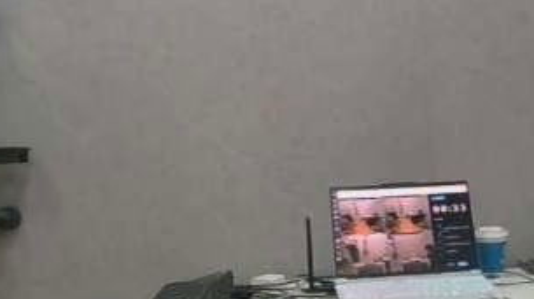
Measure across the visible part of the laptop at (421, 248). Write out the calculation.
True size ≈ 33.9 cm
Endpoints: (335, 255), (475, 244)
Apparent size = √((475 − 335)² + (255 − 244)²) = 140 px
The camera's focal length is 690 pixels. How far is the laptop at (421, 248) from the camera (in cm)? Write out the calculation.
Distance from the camera = focal length × true size / apparent size = 690 × 33.9 / 140 = 167.1 cm
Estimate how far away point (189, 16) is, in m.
1.834
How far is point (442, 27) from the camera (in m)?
1.901
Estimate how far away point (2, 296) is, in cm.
176.0
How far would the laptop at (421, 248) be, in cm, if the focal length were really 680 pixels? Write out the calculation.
Distance from the camera = focal length × true size / apparent size = 680 × 33.9 / 140 = 164.7 cm
